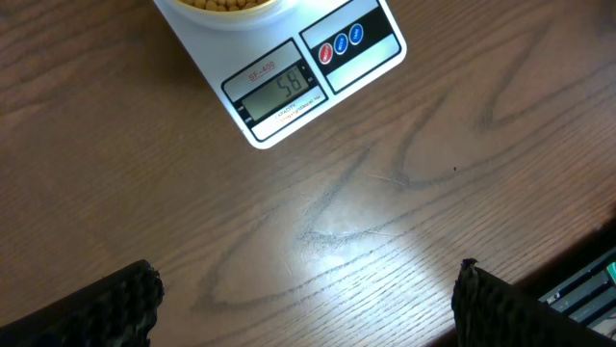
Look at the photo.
Q: Is the scale at 288,92 out past 350mm from the camera? Answer yes or no.
A: No.
Q: In this picture, how far from the camera is point 382,292? Use mm. A rough figure will do.
A: 293
Q: point 166,108 further than 110mm from cam
Answer yes or no.
A: Yes.
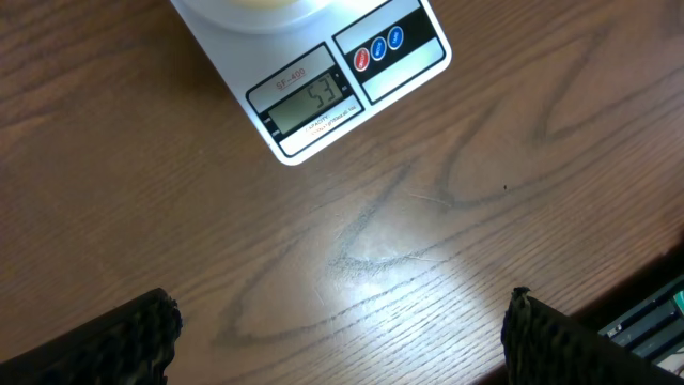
Q: Is the scale display at 310,104 out past 180mm from the camera? Answer yes or no.
A: Yes.
Q: In this picture, how far from the camera is point 428,232? Use mm. A rough figure will do.
A: 284
Q: point 667,365 further than 100mm from cam
Answer yes or no.
A: Yes.
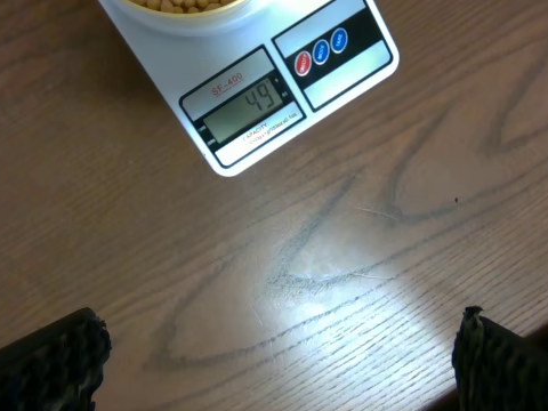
Q: Is point 131,276 out past 600mm from the camera? Answer yes or no.
A: No.
Q: In this picture, how far from the camera is point 457,209? Use mm. A rough figure will do.
A: 282
Q: the scale at 248,109 further than 140mm from cam
Answer yes or no.
A: Yes.
